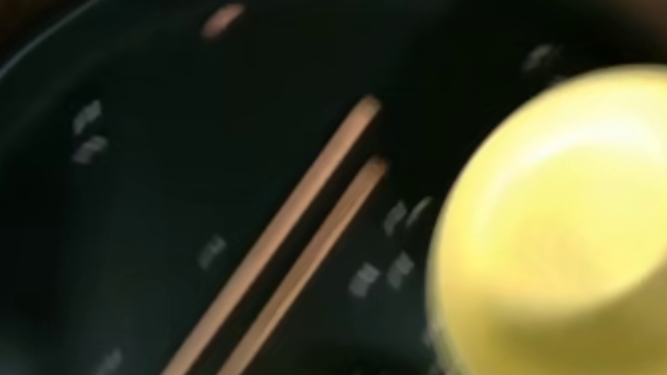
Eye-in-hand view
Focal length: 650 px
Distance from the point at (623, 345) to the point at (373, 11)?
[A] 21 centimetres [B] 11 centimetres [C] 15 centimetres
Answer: [C] 15 centimetres
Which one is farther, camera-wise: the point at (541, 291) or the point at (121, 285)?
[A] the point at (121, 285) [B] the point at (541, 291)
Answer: [A] the point at (121, 285)
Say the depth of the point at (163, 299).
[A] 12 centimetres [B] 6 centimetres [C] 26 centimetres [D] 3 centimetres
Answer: [C] 26 centimetres
